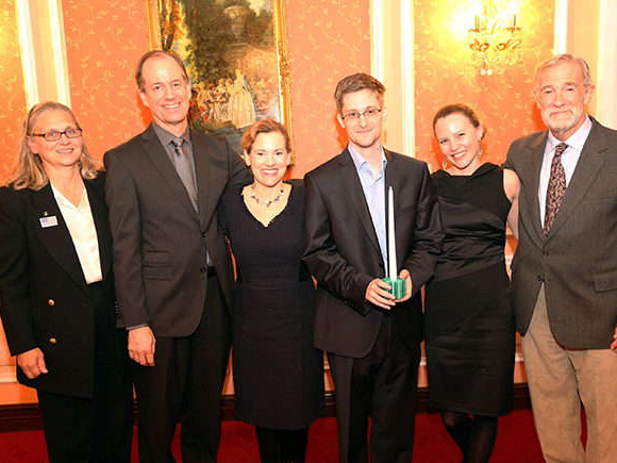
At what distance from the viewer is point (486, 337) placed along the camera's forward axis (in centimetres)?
223

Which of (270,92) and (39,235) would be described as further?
(270,92)

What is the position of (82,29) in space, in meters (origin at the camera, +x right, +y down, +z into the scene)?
(-1.56, -1.40, 3.36)

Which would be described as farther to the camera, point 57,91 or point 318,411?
point 57,91

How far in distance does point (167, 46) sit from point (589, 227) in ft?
9.24

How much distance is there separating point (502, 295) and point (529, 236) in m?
0.30

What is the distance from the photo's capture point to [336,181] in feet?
6.85

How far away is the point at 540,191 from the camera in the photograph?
2.19 m

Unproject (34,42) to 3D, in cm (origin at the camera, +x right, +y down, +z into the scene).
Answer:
(-189, -131, 335)

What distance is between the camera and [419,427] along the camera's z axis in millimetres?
3283

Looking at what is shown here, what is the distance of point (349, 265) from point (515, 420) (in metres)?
2.09

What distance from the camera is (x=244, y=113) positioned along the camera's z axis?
3.35 meters

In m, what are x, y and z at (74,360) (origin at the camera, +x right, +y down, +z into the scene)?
(-1.07, 0.59, 2.23)

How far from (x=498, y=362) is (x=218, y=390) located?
135 centimetres

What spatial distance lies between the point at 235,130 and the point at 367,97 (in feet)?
4.99

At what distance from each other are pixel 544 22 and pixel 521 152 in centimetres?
151

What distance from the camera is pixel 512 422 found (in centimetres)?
327

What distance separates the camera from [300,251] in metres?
2.20

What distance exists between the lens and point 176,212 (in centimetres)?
220

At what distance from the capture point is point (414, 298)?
2147 millimetres

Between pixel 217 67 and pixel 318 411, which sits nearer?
pixel 318 411
